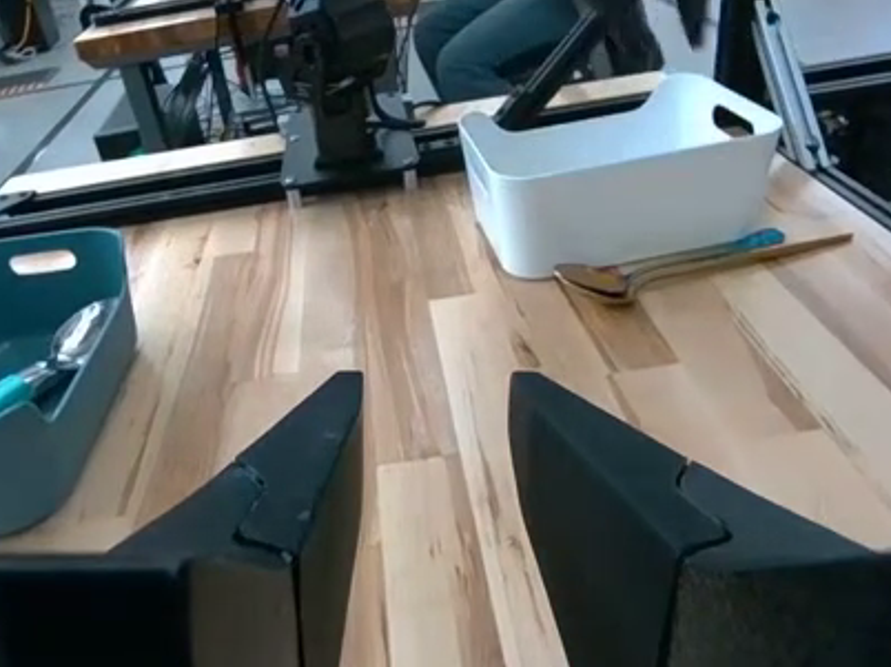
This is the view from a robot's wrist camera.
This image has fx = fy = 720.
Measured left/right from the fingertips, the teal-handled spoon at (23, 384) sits 226 millimetres to the left.
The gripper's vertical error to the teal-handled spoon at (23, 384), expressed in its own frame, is 151 millimetres down.
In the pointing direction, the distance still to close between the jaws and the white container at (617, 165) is 352 millimetres.
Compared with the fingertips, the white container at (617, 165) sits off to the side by 138 millimetres to the right.
